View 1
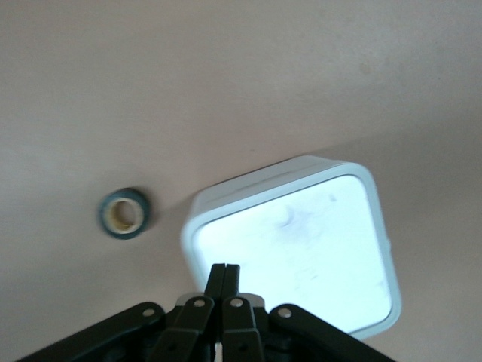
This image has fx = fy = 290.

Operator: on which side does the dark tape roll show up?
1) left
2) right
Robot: 1)
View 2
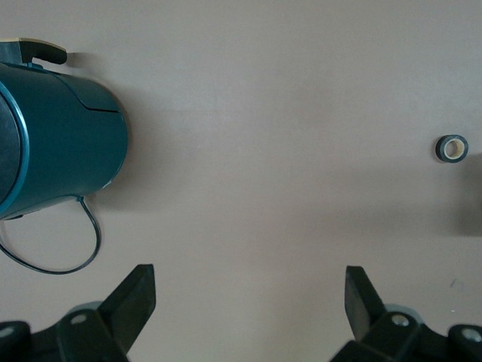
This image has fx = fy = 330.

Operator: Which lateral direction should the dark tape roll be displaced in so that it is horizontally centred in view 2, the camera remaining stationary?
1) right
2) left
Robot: 2)
